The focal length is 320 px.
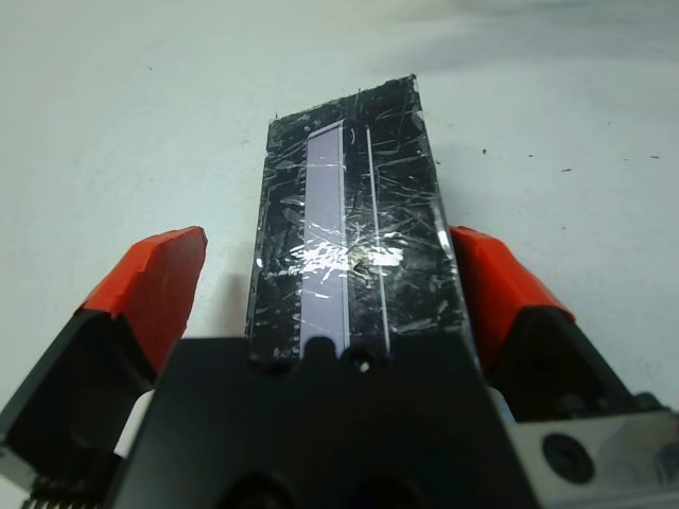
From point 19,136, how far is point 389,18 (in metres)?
0.26

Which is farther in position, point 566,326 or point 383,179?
point 383,179

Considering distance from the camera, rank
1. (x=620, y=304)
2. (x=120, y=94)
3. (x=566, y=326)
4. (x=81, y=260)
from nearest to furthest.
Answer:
1. (x=566, y=326)
2. (x=620, y=304)
3. (x=81, y=260)
4. (x=120, y=94)

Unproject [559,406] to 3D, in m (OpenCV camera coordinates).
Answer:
(0.049, 0.029, 0.065)

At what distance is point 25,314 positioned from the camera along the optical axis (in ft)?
0.45

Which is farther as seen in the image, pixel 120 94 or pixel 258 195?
pixel 120 94

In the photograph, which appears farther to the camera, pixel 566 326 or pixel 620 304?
pixel 620 304

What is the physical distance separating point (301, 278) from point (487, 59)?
0.558 feet

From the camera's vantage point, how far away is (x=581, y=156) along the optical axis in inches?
5.09

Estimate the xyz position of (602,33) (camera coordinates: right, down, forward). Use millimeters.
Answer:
(153, -127, 165)

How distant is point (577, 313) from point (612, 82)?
127mm

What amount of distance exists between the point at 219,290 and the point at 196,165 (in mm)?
79

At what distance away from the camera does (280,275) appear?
0.303ft

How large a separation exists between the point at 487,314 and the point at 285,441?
0.06m

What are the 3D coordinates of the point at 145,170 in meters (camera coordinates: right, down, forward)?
(-0.096, -0.053, 0.176)

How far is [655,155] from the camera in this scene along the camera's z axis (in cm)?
12.3

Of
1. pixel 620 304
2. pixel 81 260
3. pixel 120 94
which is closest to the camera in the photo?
pixel 620 304

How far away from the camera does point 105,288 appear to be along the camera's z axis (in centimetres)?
8.0

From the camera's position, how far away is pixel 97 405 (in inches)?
2.79

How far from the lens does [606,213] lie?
11.5 centimetres

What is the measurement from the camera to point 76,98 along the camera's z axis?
228mm

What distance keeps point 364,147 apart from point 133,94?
0.637ft

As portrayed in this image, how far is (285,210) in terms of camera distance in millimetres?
107
